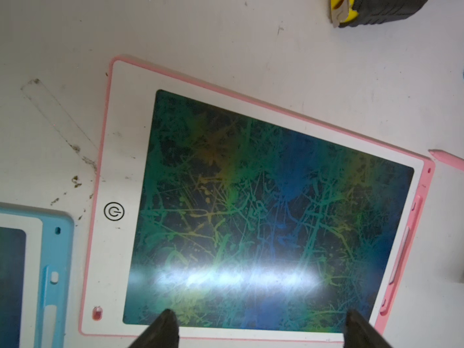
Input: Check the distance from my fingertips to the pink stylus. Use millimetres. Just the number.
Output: 243
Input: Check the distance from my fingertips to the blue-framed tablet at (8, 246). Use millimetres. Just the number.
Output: 177
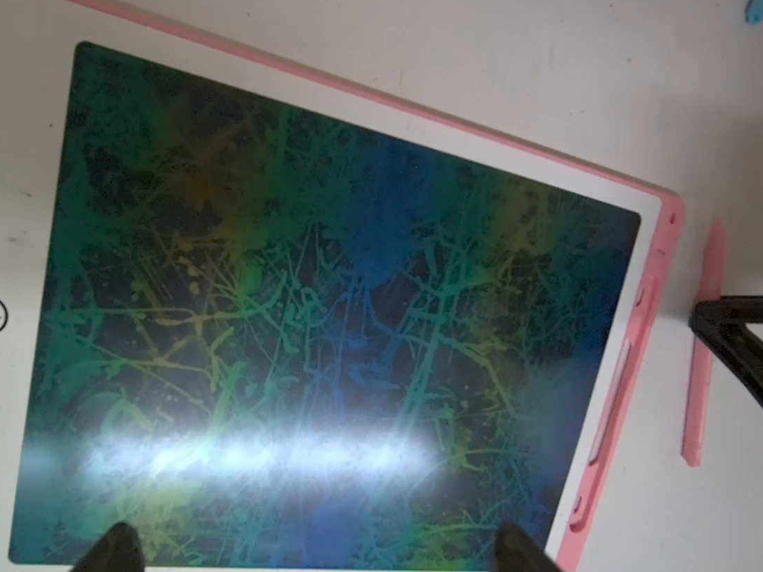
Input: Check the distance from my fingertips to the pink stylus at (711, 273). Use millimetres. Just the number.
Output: 244
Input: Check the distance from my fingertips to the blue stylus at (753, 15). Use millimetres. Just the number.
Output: 282
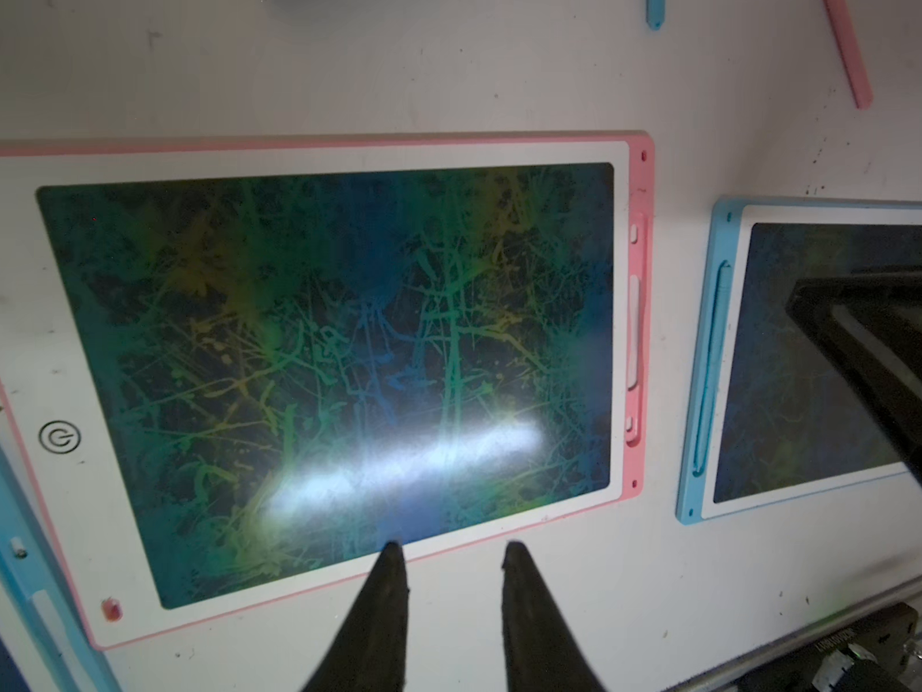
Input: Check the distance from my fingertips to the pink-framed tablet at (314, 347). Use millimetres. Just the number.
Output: 108
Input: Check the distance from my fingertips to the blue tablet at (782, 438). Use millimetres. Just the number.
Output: 280
